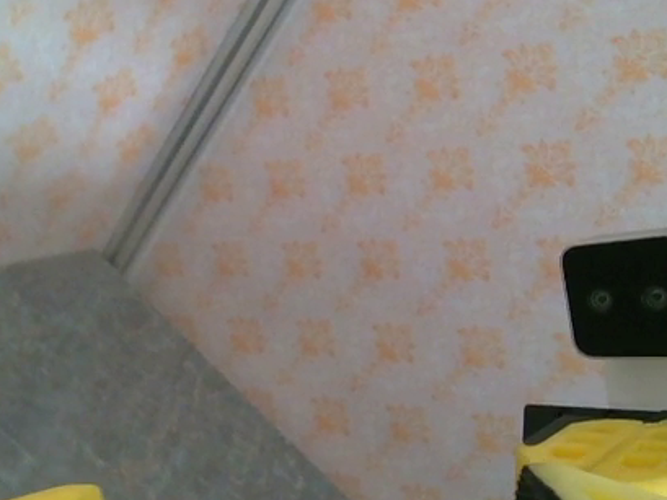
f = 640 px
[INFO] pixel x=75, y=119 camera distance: 24.0 inches.
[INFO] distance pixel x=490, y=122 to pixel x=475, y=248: 5.0 inches.
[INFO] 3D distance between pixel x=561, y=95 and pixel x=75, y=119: 18.3 inches.
